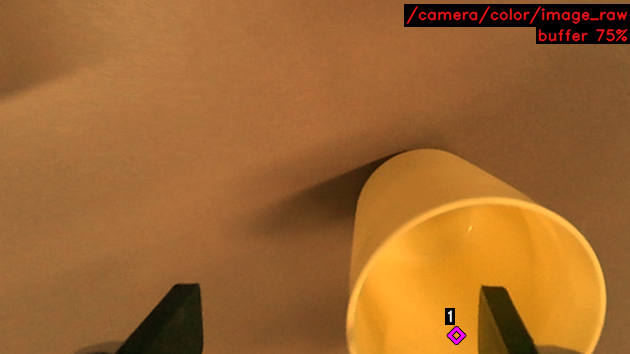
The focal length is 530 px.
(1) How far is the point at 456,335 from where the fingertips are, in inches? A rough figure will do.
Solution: about 2 inches
